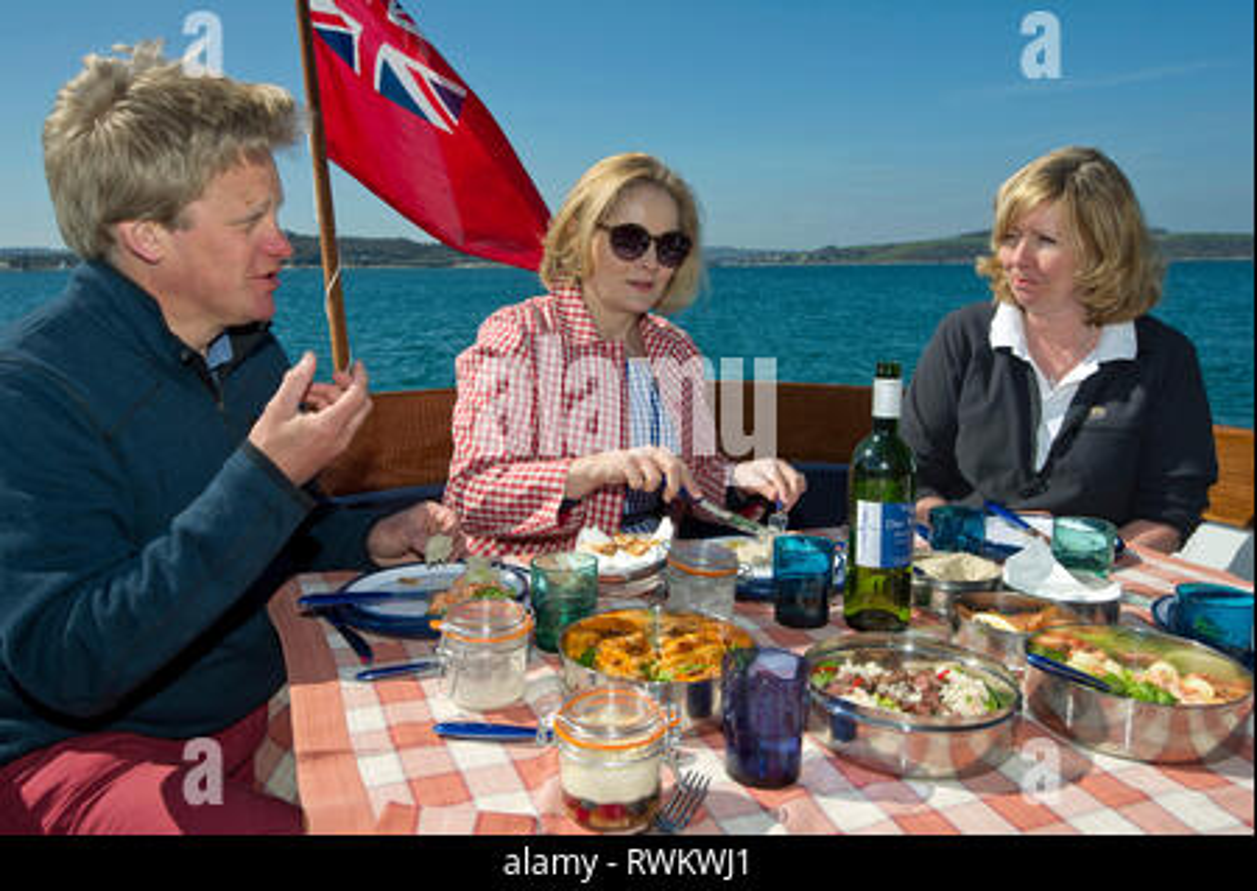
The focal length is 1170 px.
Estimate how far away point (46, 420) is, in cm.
118.9
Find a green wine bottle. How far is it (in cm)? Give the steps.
Location: (881, 518)
Endpoints: (875, 629), (886, 364)
Apparent size = √((886 − 875)² + (629 − 364)²) = 265 px
Physical size ≈ 29.3 cm
Distance from the camera = focal length × physical size / apparent size = 1170 × 29.3 / 265 = 129.4 cm
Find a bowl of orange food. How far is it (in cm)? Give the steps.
Location: (655, 657)
Endpoints: (560, 643), (752, 646)
Apparent size = √((752 − 560)² + (646 − 643)²) = 192 px
Physical size ≈ 18.5 cm
Distance from the camera = focal length × physical size / apparent size = 1170 × 18.5 / 192 = 112.7 cm
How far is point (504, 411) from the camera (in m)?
1.930
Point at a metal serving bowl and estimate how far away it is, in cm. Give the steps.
Location: (912, 730)
Endpoints: (811, 688), (1012, 735)
Apparent size = √((1012 − 811)² + (735 − 688)²) = 206 px
Physical size ≈ 17.4 cm
Distance from the camera = focal length × physical size / apparent size = 1170 × 17.4 / 206 = 98.8 cm
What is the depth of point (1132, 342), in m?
2.004
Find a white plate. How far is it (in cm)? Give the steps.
Location: (414, 596)
Endpoints: (342, 613), (523, 573)
Apparent size = √((523 − 342)² + (613 − 573)²) = 185 px
Physical size ≈ 21.5 cm
Distance from the camera = focal length × physical size / apparent size = 1170 × 21.5 / 185 = 136.0 cm
